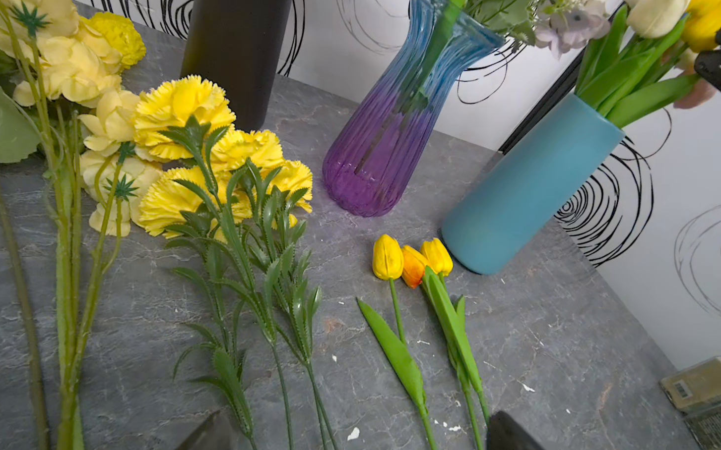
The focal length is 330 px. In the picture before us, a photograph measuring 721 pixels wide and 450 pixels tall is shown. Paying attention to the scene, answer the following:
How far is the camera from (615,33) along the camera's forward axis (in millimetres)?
314

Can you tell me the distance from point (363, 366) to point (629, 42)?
0.361m

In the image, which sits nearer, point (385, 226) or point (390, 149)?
point (390, 149)

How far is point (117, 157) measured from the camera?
0.251 m

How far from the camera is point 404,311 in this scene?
1.139 feet

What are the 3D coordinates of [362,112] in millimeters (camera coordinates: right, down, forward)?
(2, -115, 366)

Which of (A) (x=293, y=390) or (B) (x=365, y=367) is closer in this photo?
(A) (x=293, y=390)

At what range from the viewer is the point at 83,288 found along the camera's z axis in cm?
21.9

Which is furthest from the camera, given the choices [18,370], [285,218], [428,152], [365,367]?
[428,152]

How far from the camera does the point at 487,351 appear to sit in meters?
0.368

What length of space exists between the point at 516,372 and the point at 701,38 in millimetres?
334

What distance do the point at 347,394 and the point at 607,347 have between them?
0.451 metres

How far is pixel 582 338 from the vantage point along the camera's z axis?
18.81 inches

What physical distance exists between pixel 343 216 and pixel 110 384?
26.1 cm

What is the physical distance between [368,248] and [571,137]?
0.238 meters

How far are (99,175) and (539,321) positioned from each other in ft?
1.665

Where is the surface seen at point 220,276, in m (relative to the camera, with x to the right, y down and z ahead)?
(-0.104, 0.036, 0.245)

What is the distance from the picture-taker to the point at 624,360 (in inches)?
19.52

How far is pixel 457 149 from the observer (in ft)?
2.425

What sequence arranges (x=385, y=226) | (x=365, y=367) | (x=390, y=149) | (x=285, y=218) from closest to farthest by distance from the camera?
(x=365, y=367) < (x=285, y=218) < (x=390, y=149) < (x=385, y=226)

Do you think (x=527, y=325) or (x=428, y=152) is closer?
(x=527, y=325)

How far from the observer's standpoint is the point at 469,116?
0.814 m

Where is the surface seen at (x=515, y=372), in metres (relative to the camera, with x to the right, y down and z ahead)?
(0.173, 0.154, 0.367)
